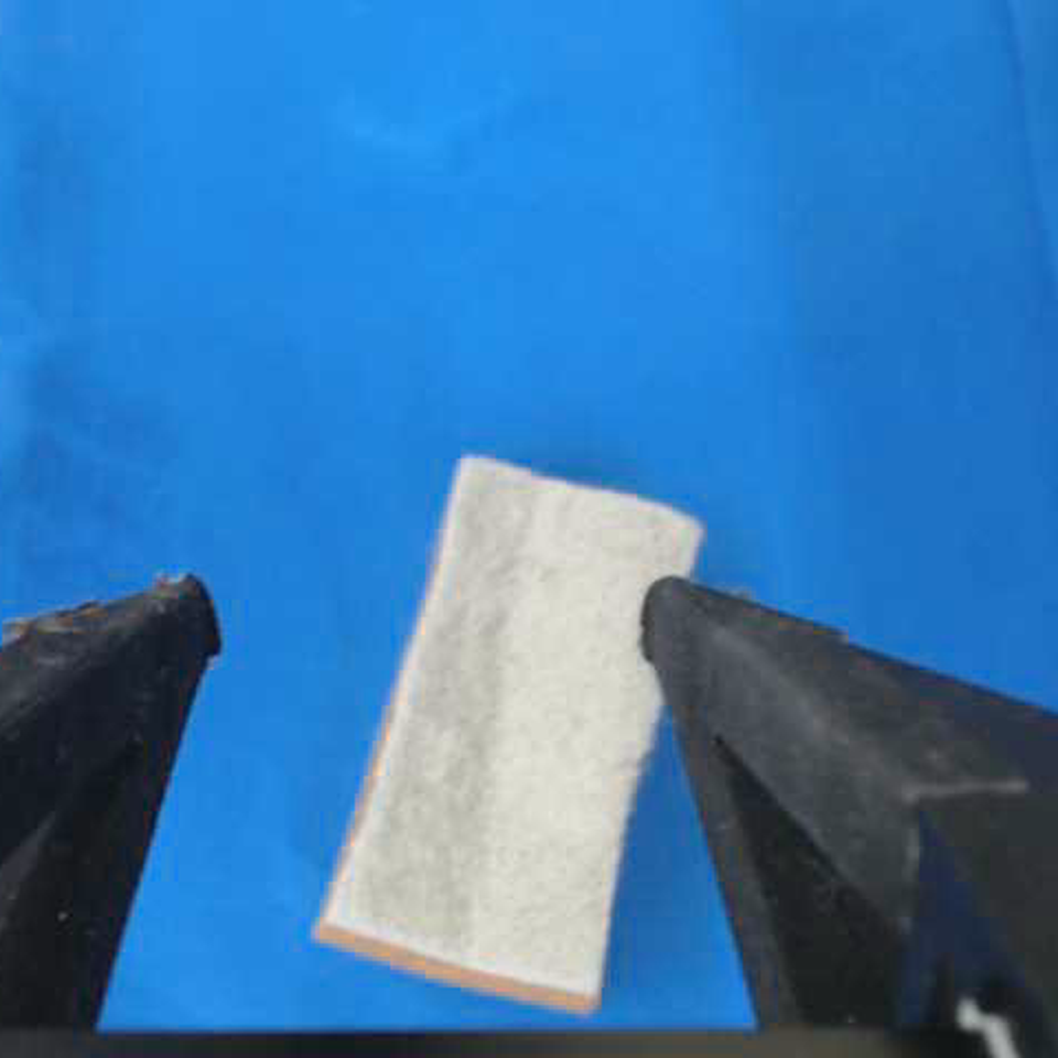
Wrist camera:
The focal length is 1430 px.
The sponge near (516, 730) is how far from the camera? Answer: roughly 11.8 in
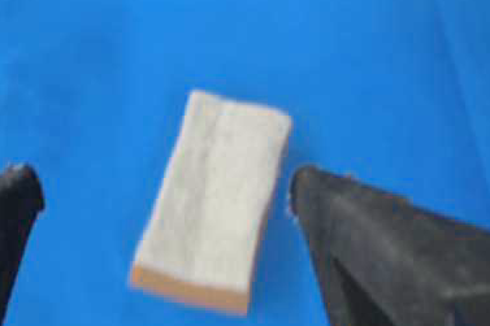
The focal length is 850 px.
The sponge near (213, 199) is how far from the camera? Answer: roughly 16.4 in
